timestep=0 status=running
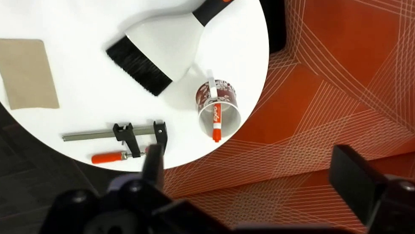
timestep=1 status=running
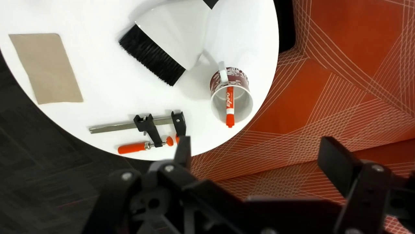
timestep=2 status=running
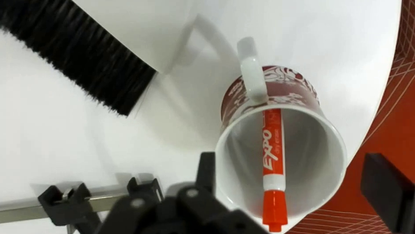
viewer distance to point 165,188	0.34m
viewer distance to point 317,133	0.27m
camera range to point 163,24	0.24m
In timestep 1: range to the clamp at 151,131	0.61m
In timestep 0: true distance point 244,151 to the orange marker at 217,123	0.64m
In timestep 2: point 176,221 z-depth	0.11m
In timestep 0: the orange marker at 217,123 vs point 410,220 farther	the orange marker at 217,123
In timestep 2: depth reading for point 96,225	0.35m
